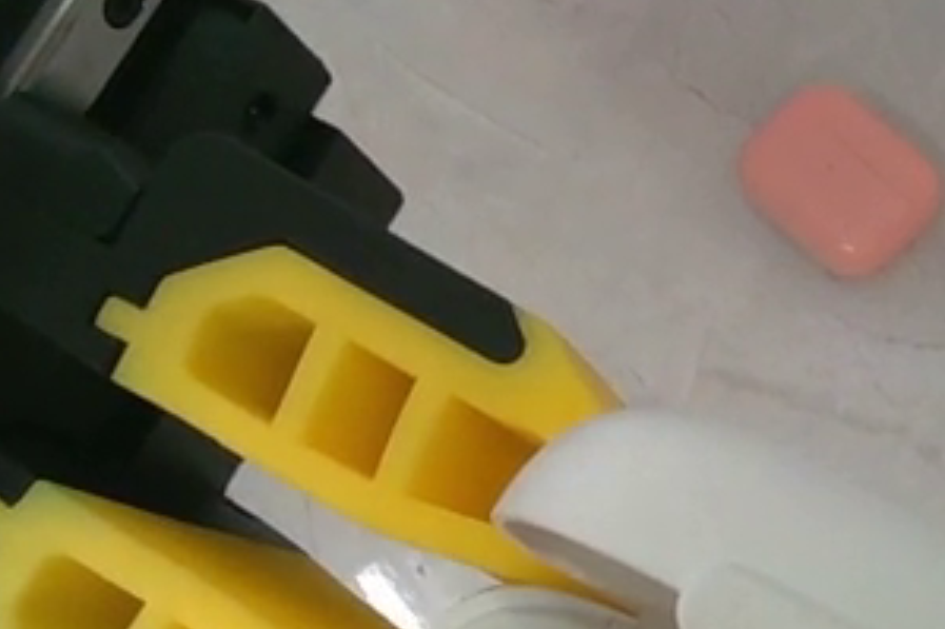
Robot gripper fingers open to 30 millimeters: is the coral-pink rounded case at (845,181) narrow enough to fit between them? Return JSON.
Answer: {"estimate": false}
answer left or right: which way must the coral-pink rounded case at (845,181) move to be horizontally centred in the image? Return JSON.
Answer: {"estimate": "left"}
